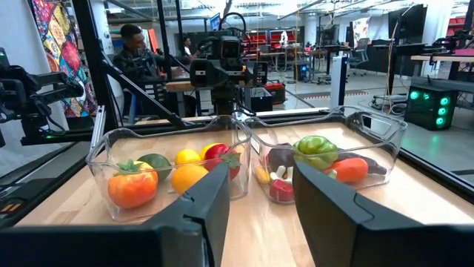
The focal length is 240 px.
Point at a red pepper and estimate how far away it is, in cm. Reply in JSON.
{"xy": [282, 193], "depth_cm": 38.6}
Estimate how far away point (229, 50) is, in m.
0.563
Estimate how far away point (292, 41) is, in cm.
445.0
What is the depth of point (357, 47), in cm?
395.3
